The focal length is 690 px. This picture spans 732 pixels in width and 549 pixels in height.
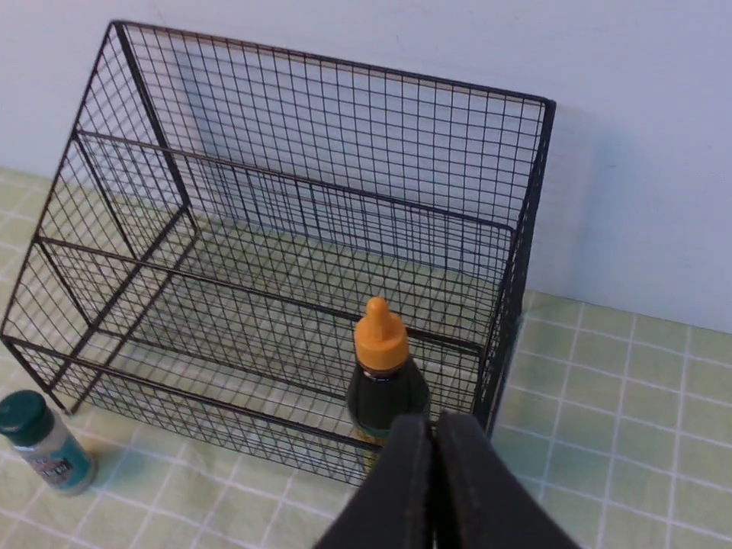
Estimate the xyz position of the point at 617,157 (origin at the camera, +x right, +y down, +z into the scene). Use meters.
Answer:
(0.195, -0.091, 0.528)

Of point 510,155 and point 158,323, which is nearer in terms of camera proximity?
point 510,155

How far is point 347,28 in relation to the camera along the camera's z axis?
529mm

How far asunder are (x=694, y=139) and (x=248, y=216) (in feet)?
1.47

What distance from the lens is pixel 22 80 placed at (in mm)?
716

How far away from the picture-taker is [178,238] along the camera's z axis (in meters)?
0.75

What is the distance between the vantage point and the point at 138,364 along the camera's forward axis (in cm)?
65.4

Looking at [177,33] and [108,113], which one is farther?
[108,113]

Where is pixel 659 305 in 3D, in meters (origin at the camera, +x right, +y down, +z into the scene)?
(0.275, 0.029, 0.634)

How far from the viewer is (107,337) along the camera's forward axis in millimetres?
676

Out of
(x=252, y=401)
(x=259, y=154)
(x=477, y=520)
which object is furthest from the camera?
(x=259, y=154)

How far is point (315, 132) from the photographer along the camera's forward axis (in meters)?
0.62

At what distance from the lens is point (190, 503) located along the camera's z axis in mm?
559

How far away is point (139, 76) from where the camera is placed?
2.139ft

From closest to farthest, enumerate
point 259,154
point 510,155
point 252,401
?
point 510,155 → point 252,401 → point 259,154

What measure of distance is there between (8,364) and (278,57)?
0.38 metres

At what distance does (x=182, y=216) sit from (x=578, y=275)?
421mm

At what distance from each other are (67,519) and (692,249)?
0.55 meters

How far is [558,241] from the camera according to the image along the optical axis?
0.62m

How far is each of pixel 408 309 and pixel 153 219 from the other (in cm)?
31.0

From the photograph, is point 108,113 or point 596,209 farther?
point 108,113

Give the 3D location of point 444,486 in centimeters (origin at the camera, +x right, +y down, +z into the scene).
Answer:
(1.1, 3.0, 9.6)

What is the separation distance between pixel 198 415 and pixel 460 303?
260 millimetres
